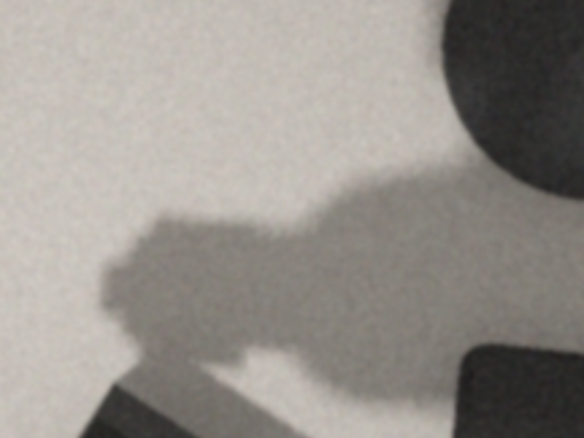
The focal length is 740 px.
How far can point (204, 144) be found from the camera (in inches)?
9.78

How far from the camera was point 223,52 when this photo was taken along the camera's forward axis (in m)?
0.251

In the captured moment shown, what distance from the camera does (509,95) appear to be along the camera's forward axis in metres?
0.261

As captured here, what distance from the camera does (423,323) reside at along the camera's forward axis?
0.256 m

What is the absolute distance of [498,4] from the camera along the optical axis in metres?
0.263

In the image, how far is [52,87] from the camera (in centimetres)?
24.1

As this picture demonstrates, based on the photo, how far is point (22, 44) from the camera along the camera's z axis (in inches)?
9.47
